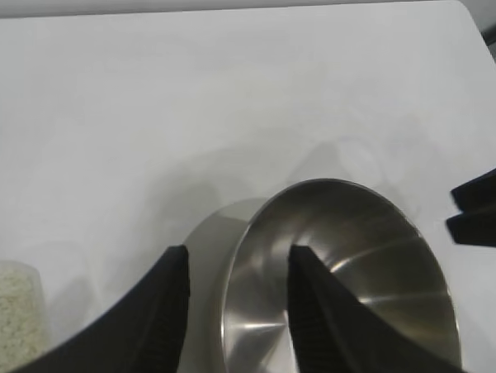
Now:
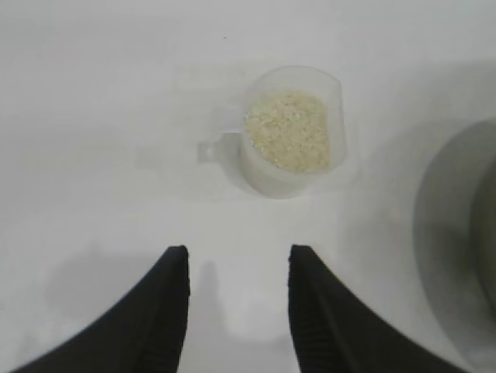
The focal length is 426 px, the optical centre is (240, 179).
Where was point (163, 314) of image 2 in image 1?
on the gripper
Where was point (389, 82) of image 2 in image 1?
[168, 167]
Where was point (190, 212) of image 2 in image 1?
out of view
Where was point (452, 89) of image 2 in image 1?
[226, 162]
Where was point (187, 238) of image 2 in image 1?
out of view
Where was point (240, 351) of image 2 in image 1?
out of view
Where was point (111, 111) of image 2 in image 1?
out of view
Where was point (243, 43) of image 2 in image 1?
out of view
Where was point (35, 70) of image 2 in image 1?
out of view
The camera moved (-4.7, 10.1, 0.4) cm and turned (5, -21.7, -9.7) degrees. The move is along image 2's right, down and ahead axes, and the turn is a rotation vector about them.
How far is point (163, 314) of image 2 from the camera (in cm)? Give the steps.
In image 1: it moves with the camera, so can't triangulate
Estimated depth ≈ 8.6 cm
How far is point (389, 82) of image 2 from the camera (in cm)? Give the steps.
In image 1: (168, 167)
Lens distortion: small
Without the rotation = (168, 167) rotated by (-5, 21.7, 9.7) degrees = (331, 206)
Disparity in y = 206 - 82 = 124 px
Pixels from centre = 206 - 179 = 27 px
Depth = (focal length × move down - pixels from centre × move ahead) / disparity = (426 × 10.1 - 27 × 0.4) / 124 = (4302.6 - 10.8) / 124 = 4291.8 / 124 = 34.6 cm
